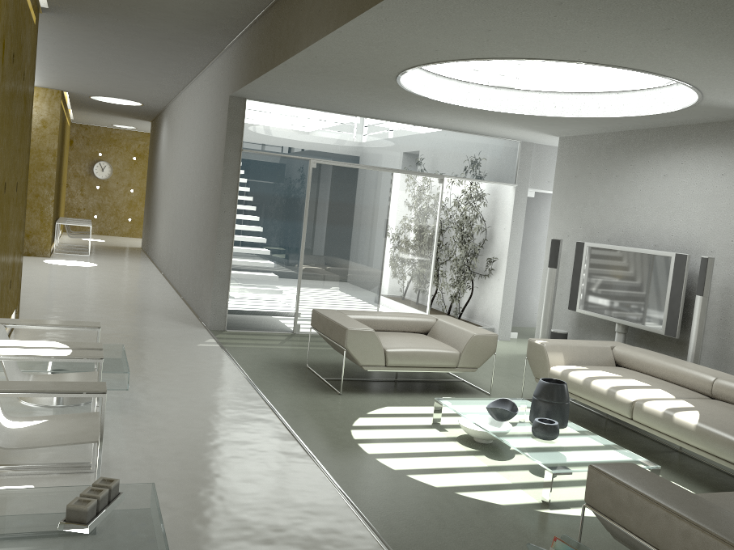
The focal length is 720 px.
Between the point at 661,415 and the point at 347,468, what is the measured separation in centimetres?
223

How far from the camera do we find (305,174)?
28.0 ft

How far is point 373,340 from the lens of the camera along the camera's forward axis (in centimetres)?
609

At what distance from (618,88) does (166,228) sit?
9085mm

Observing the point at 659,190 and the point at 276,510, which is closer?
the point at 276,510

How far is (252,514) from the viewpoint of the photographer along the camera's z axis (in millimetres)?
3580

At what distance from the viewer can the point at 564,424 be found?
4.98 m

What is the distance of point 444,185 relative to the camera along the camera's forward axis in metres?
11.5

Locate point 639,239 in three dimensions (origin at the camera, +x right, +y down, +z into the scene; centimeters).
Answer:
(281, -37, 741)

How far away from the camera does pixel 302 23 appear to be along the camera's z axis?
5397mm

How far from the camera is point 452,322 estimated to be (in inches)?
274

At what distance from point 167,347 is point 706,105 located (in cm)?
539

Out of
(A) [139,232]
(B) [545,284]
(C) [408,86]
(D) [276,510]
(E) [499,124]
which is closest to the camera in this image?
(D) [276,510]

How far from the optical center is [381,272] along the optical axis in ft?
29.5

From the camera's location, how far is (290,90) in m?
7.32

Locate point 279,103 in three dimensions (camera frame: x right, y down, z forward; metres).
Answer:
(-1.02, -1.99, 8.31)

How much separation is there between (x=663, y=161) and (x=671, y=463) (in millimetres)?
3313

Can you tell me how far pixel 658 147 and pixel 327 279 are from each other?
156 inches

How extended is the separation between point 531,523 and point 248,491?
1.51m

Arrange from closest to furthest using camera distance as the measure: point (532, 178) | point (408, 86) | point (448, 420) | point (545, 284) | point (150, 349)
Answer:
point (448, 420), point (408, 86), point (150, 349), point (545, 284), point (532, 178)

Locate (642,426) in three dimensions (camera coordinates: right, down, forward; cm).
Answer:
(196, 108, 513)

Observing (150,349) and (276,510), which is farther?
(150,349)

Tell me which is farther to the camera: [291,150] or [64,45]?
[64,45]
